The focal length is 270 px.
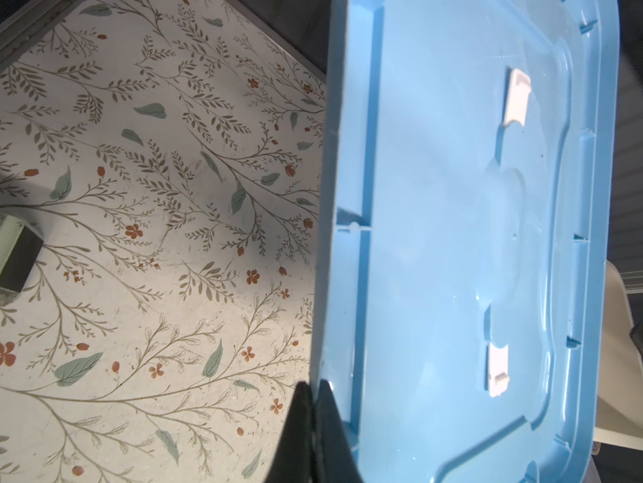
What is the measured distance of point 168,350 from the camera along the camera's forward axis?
0.256 m

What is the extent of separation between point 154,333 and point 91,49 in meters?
0.290

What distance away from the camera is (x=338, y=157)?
86 millimetres

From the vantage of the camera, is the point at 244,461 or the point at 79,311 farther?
the point at 244,461

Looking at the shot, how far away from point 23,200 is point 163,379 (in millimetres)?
192

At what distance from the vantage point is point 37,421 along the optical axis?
20.2 centimetres

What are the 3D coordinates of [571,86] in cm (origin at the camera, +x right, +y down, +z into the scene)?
(16.0, -9.3, 18.1)

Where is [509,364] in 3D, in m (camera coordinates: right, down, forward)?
(0.109, 0.067, 0.161)

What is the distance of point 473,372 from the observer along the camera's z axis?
0.477 feet

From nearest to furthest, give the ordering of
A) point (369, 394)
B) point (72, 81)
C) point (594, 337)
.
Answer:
point (369, 394) < point (594, 337) < point (72, 81)

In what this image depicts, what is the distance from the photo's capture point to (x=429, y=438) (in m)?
0.129

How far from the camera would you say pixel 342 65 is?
0.284ft

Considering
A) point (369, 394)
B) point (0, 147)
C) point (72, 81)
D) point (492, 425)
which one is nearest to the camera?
point (369, 394)

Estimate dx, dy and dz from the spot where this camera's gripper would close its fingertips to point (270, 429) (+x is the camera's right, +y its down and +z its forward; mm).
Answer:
(-51, 137, 194)

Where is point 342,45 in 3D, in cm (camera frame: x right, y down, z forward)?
(0.6, -5.8, 8.7)

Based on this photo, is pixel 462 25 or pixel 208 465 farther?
pixel 208 465

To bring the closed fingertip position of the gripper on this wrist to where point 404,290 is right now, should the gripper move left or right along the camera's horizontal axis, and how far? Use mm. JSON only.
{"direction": "right", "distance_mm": 40}

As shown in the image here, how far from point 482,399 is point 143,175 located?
338mm

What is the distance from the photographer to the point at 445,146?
4.92 inches

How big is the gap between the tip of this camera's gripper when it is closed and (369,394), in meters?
0.030

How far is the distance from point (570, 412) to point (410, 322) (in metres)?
0.163

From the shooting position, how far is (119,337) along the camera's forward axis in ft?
0.786

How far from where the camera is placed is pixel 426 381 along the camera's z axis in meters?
0.127

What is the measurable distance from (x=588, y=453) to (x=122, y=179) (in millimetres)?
430

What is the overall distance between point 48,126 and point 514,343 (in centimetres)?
41.4

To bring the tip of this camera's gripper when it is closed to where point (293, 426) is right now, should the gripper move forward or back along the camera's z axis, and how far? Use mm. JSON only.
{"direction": "back", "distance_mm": 22}

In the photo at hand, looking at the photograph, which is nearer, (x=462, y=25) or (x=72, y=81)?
(x=462, y=25)
